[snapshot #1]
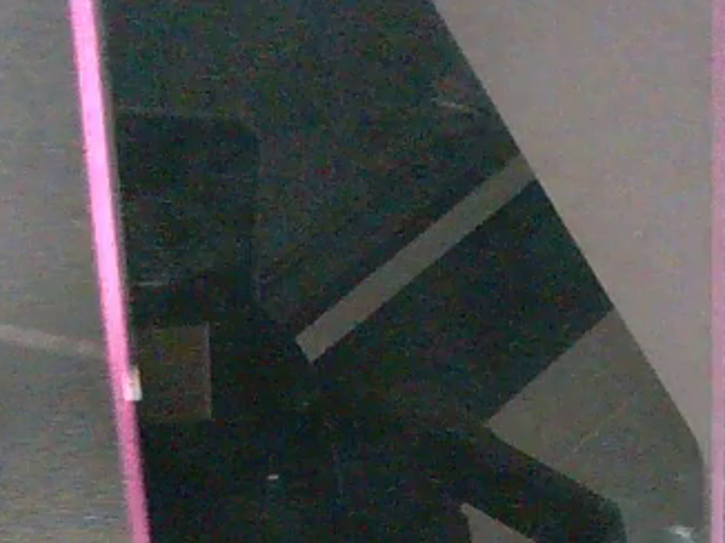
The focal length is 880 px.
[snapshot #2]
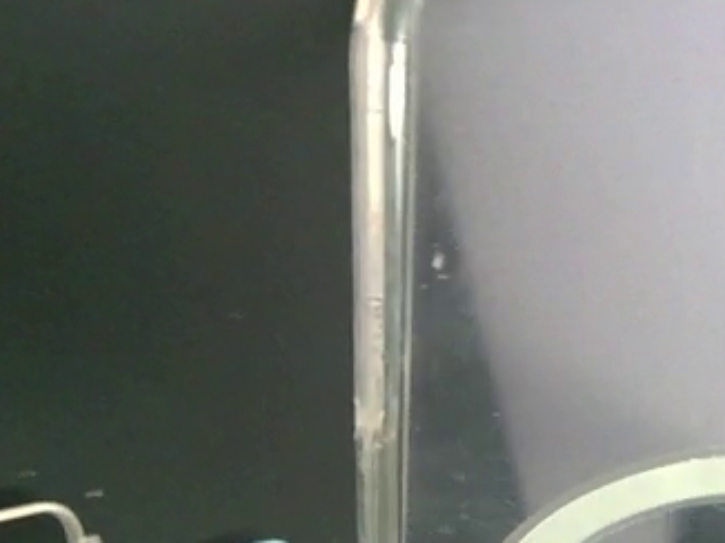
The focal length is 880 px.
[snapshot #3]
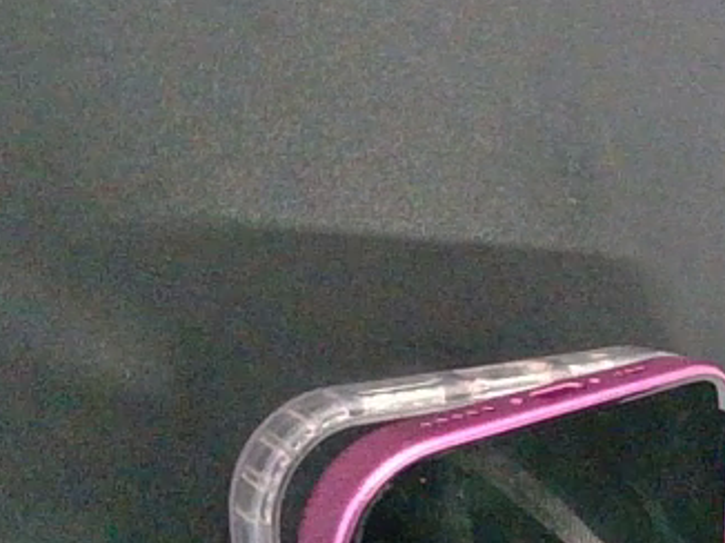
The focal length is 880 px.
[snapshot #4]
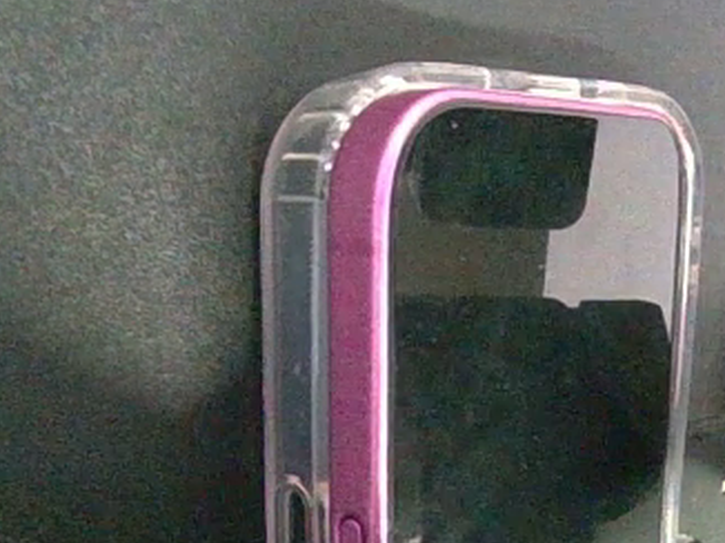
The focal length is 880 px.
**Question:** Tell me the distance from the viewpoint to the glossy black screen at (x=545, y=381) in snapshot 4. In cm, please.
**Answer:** It's 10.5 cm away.

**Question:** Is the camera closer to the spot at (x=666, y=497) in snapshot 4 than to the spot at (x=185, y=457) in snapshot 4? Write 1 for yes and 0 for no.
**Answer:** 0

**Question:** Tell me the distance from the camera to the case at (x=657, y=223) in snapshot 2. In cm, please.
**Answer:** I'd estimate 7.4 cm.

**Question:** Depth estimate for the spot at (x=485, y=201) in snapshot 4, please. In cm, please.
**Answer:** It's 9.5 cm away.

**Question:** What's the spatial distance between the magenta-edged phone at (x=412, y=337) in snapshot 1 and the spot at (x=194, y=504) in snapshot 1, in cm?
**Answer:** About 3.3 cm apart.

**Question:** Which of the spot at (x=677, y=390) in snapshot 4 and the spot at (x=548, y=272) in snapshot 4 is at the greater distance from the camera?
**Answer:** The spot at (x=677, y=390) in snapshot 4 is more distant.

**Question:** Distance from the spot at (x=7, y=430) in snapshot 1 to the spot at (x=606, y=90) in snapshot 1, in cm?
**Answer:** approx 8.1 cm

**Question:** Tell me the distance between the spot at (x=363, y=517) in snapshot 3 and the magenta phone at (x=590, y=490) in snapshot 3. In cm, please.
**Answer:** Around 3.5 cm.

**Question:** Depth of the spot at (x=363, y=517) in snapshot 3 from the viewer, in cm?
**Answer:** I'd say 9.1 cm.

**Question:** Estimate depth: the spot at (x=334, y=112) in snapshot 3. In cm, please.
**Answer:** Depth: 11.1 cm.

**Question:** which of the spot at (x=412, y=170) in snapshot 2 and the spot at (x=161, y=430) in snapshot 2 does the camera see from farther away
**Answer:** I think the spot at (x=161, y=430) in snapshot 2.

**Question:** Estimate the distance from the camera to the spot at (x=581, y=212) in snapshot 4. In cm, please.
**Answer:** Around 10.5 cm.

